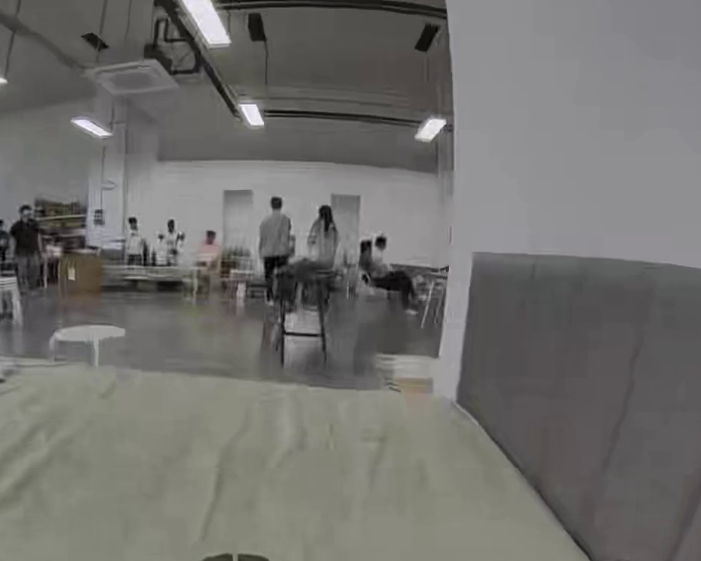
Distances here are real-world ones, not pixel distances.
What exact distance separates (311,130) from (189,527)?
355.90 inches

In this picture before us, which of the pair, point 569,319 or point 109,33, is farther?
point 109,33

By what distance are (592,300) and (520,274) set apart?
0.816ft

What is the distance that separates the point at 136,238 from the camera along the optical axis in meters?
8.330

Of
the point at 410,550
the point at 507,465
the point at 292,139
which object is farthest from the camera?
the point at 292,139

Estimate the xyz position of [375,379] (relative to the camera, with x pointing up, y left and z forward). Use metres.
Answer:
(-0.704, -0.192, 3.081)

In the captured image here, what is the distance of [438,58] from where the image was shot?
8.775m

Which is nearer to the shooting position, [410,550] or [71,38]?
[410,550]

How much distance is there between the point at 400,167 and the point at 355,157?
37.52 inches

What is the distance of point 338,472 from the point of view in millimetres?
633

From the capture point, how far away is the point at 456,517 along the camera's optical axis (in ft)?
1.775

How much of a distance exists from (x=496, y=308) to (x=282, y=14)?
8.290m

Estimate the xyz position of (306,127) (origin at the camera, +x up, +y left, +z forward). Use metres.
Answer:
(3.216, 0.775, 8.757)

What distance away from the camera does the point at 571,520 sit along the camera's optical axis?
0.525 metres

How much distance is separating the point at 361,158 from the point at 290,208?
1.811m

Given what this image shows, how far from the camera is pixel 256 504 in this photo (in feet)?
1.656

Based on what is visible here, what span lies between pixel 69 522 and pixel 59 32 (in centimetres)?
943.3

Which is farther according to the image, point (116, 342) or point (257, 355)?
point (257, 355)

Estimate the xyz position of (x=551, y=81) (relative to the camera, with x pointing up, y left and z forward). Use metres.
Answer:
(0.455, -0.469, 0.871)

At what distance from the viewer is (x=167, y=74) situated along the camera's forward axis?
5340mm

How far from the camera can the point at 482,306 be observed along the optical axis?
39.96 inches

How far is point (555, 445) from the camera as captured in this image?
62.5cm

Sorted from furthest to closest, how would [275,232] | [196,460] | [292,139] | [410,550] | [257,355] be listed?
[292,139] → [275,232] → [257,355] → [196,460] → [410,550]
